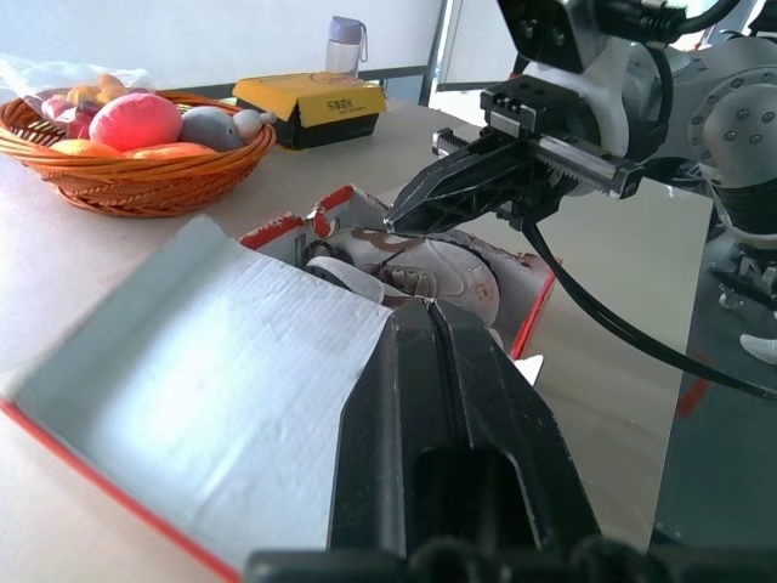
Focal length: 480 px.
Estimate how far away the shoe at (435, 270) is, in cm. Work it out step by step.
Actual size ≈ 12.9 cm
Edges: (338, 232), (499, 296)
Size in pixels = √((499 − 338)² + (296 − 232)²) = 173 px
Depth = focal length × actual size ÷ size in pixels = 480 × 12.9 ÷ 173 = 35.8 cm
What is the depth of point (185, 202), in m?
0.463
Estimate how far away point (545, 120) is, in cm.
20.2
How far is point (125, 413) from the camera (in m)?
0.235
